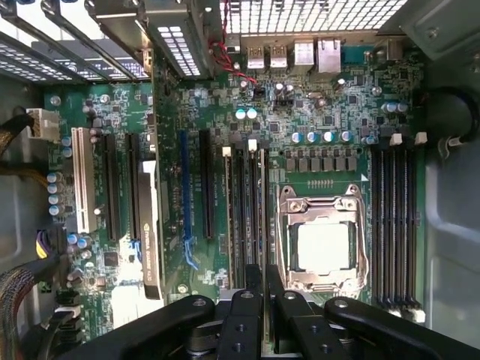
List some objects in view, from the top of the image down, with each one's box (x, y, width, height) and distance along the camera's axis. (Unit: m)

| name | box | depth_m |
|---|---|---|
| red cable | [209, 0, 47, 84] | 0.222 |
| green motherboard | [45, 46, 379, 294] | 0.252 |
| black cable bundle | [428, 86, 52, 57] | 0.196 |
| white expansion slot | [71, 128, 27, 105] | 0.235 |
| black memory slot | [199, 129, 15, 110] | 0.247 |
| black memory slot | [100, 134, 22, 108] | 0.242 |
| black memory slot | [125, 134, 17, 105] | 0.241 |
| black memory slot | [235, 148, 13, 139] | 0.242 |
| black memory slot | [371, 148, 11, 156] | 0.247 |
| black memory slot | [394, 148, 12, 158] | 0.248 |
| black memory slot | [260, 149, 10, 117] | 0.249 |
| black memory slot | [406, 150, 11, 155] | 0.247 |
| black memory slot | [383, 150, 11, 156] | 0.251 |
| black memory slot | [248, 152, 12, 112] | 0.243 |
| black expansion slot | [224, 153, 20, 135] | 0.251 |

